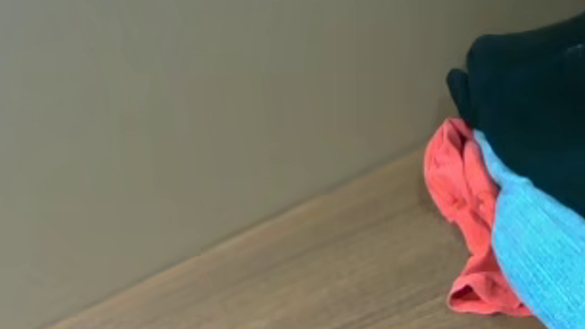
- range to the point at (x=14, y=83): 56.9 cm
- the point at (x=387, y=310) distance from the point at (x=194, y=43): 29.9 cm
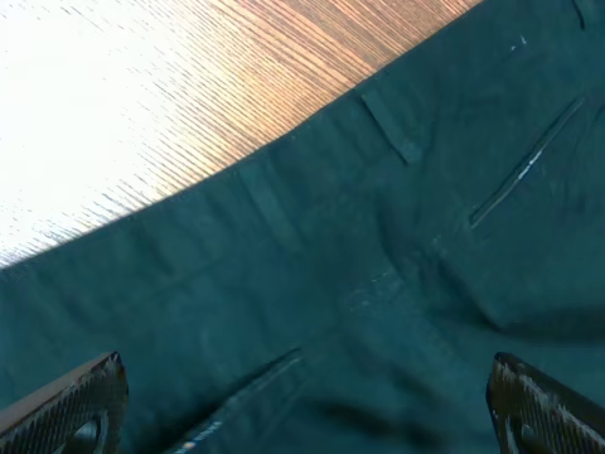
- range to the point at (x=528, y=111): 25.4 cm
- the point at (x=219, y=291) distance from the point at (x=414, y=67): 16.3 cm
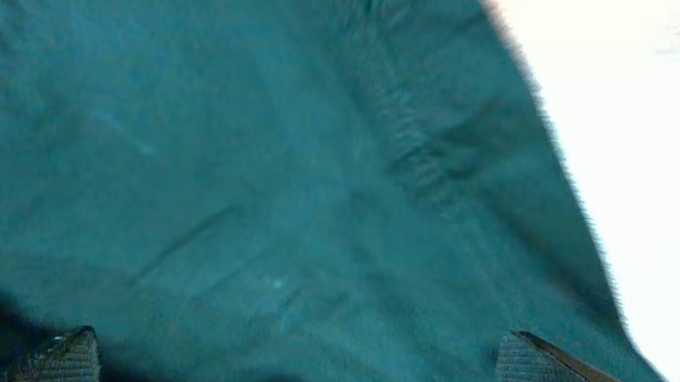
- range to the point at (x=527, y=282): 19.3 cm
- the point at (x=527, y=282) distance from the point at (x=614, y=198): 4.9 cm
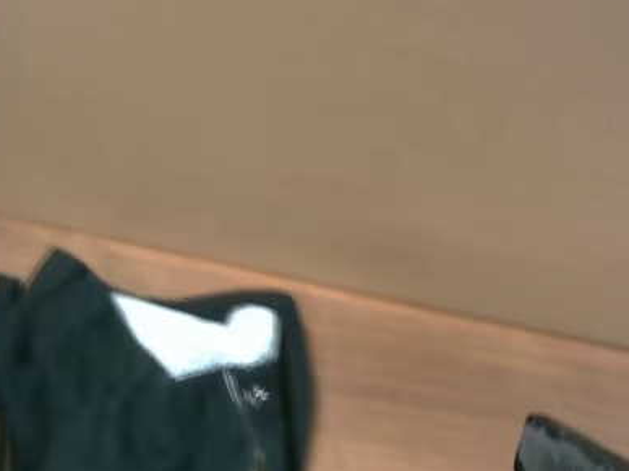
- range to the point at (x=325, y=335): 45.8 cm
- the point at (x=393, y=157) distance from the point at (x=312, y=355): 17.8 cm
